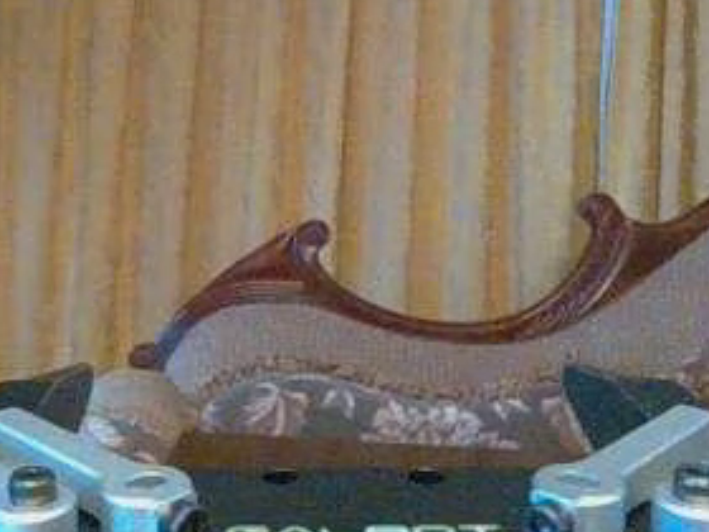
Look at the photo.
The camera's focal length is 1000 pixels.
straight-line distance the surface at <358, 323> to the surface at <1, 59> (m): 1.2
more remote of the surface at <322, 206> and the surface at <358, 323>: surface at <322, 206>
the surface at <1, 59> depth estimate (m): 2.4
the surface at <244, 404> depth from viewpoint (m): 1.7
